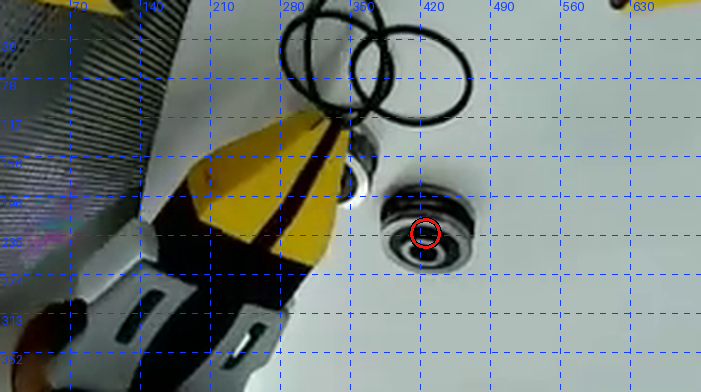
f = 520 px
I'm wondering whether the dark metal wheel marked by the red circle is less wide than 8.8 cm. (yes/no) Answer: Yes.
